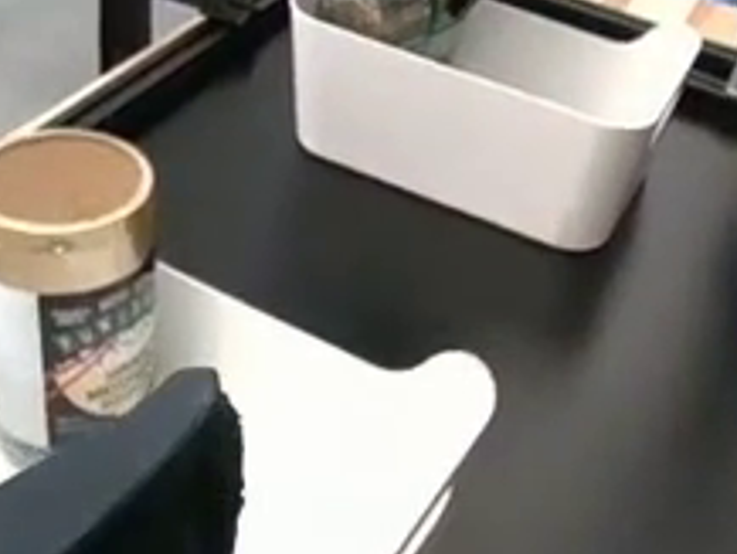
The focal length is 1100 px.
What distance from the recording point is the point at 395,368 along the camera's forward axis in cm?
48.3

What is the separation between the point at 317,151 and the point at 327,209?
3.6cm

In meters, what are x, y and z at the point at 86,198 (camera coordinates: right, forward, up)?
(-0.093, 0.377, 0.027)

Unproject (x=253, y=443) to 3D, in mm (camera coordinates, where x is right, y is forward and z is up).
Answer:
(-42, 425, -63)

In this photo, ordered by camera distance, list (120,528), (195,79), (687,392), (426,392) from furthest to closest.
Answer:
(195,79) → (687,392) → (426,392) → (120,528)

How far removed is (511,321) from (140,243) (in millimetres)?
208

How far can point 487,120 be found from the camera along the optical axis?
52.4 cm

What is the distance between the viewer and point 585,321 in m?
0.52

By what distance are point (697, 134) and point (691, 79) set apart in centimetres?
4.9

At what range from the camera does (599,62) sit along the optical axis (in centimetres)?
60.7

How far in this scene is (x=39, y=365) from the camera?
371 millimetres

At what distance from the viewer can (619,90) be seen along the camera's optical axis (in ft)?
1.98

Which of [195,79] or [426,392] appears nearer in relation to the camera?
[426,392]

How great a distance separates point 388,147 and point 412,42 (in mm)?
58

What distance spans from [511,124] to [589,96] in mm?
115

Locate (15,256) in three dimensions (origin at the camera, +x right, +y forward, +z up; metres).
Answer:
(-0.106, 0.346, 0.007)

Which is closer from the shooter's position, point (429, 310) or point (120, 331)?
point (120, 331)

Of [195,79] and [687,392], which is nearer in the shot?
[687,392]

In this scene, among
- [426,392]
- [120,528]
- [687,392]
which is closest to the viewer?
[120,528]

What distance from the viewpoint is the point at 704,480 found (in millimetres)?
448

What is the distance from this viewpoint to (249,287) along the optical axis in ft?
1.69

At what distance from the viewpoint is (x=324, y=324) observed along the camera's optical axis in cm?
50.0

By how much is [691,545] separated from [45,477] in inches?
15.05
